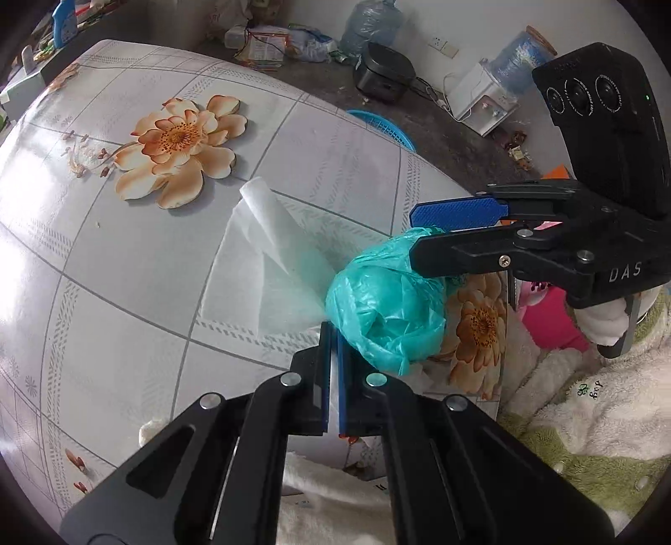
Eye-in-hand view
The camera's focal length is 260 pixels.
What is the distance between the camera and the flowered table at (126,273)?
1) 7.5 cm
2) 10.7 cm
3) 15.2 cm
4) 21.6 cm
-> 2
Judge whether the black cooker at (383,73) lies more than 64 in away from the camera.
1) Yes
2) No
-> 2
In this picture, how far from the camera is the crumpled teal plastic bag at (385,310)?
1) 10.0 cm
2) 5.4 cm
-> 1
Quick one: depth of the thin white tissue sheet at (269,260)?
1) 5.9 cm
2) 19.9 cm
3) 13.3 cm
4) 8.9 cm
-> 3
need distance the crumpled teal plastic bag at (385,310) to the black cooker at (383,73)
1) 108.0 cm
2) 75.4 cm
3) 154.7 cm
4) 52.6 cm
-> 1
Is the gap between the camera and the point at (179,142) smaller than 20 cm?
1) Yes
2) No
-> 1
